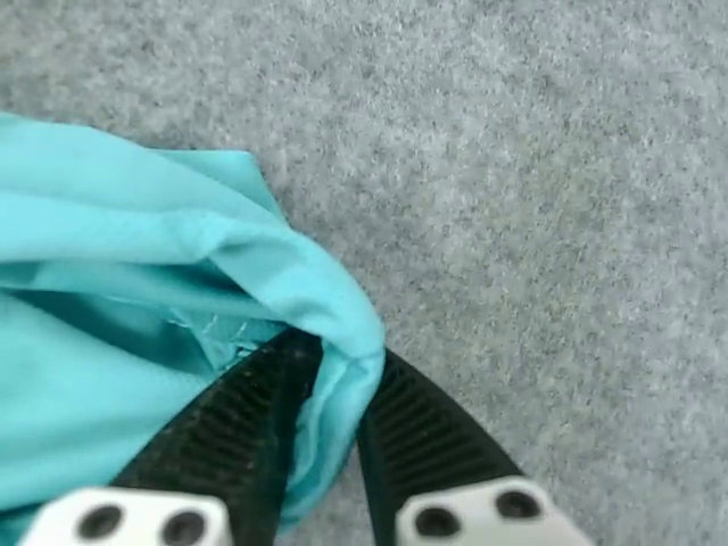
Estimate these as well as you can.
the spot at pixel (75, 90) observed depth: 134 millimeters
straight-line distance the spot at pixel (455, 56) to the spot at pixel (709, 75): 96 millimeters
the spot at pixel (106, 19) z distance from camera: 136 millimeters
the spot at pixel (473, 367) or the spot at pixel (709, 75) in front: The spot at pixel (473, 367)
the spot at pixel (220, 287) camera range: 124 millimeters
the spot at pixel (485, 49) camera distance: 162 millimeters
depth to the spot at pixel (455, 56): 160 millimeters
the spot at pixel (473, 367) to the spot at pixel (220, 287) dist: 80 millimeters
